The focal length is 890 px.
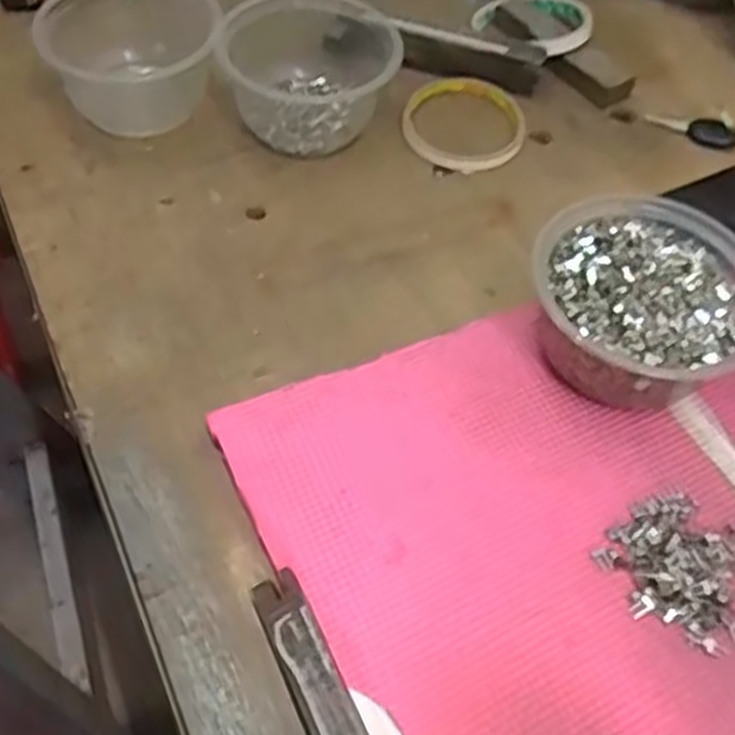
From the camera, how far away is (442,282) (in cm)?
52.2

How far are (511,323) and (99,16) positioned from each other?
34.0 centimetres

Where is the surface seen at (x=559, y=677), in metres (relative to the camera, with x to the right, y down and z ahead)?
(0.081, 0.130, 0.385)

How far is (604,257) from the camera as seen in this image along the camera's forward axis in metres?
0.45

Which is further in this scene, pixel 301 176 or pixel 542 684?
pixel 301 176

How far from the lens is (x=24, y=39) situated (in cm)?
61.7

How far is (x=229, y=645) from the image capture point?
0.39 m

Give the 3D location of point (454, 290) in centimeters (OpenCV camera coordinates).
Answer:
(5.0, -4.5, 51.9)

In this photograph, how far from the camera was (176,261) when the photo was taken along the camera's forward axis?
1.655 ft

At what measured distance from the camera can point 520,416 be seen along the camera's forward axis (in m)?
0.46

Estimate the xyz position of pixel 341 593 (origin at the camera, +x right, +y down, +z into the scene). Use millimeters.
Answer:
(-12, 99, 396)

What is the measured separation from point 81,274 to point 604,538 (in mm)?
311

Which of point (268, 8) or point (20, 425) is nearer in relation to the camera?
point (268, 8)

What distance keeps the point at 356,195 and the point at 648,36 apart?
284 mm

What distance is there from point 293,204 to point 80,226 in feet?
0.42

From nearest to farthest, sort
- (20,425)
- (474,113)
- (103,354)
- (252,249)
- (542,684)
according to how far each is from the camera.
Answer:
1. (542,684)
2. (103,354)
3. (252,249)
4. (474,113)
5. (20,425)

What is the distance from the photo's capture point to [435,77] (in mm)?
632

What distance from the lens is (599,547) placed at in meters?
0.42

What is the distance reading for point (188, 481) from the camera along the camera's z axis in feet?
1.42

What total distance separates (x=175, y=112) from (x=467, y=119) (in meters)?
0.20

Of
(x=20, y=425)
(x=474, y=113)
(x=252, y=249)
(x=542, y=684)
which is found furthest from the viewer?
(x=20, y=425)

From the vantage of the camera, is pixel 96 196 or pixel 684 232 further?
pixel 96 196

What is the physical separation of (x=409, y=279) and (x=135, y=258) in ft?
0.52
